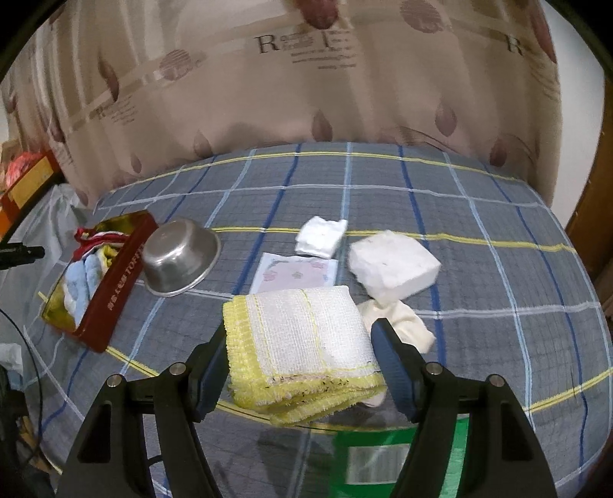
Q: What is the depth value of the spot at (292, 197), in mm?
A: 359mm
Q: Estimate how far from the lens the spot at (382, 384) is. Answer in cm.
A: 9.3cm
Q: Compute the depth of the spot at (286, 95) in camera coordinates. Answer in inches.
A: 15.2in
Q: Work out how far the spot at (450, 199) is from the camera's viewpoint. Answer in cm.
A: 31.5cm
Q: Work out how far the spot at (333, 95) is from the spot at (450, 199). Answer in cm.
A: 28.7cm
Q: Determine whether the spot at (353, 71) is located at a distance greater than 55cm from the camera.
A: Nope
